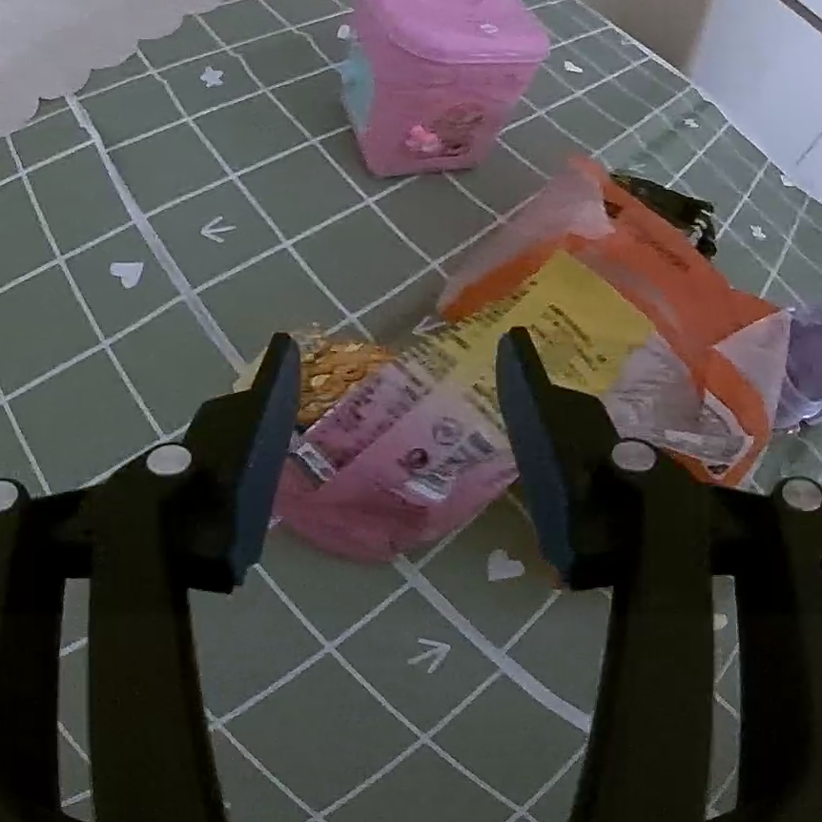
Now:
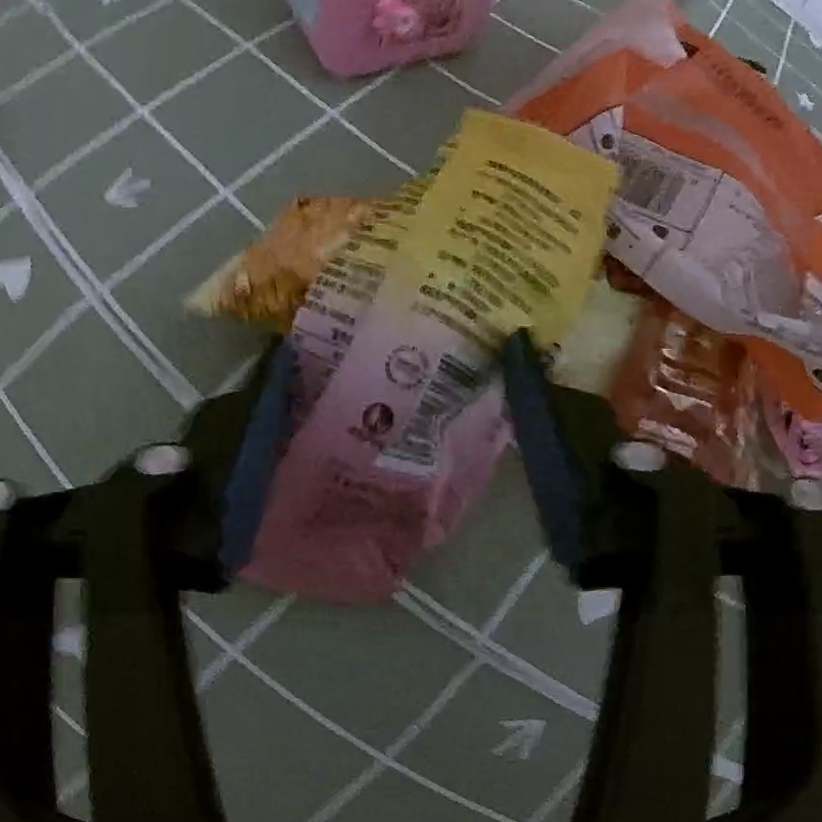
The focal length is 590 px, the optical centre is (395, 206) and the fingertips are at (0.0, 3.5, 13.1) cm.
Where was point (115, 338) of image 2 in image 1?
[199, 327]
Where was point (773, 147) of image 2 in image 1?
[679, 288]
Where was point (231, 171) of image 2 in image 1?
[292, 229]
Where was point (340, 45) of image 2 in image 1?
[381, 154]
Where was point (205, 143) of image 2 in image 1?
[276, 207]
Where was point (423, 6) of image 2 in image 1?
[444, 134]
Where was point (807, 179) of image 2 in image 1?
[707, 314]
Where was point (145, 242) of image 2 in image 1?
[227, 267]
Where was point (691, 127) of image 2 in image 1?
[610, 275]
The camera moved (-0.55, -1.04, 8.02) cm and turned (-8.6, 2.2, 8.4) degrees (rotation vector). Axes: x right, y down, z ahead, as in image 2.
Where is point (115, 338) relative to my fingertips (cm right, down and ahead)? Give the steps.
In image 1: (199, 327)
Lens distortion: too large to triangulate
Depth ~ 14.5 cm
Right of the camera ~ -7.6 cm
Down from the camera ~ 3.6 cm
Offset = (right, down, depth) - fingertips = (-7.6, 3.6, 14.5) - (0.0, 3.5, 13.1) = (-7.6, 0.1, 1.4) cm
Would closing now pinch that exact spot? no
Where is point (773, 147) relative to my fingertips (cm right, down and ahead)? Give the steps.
In image 1: (679, 288)
Lens distortion: too large to triangulate
Depth ~ 17.3 cm
Right of the camera ~ 13.1 cm
Down from the camera ~ -2.1 cm
Offset = (right, down, depth) - fingertips = (13.1, -2.1, 17.3) - (0.0, 3.5, 13.1) = (13.1, -5.6, 4.2) cm
Would closing now pinch that exact spot? no
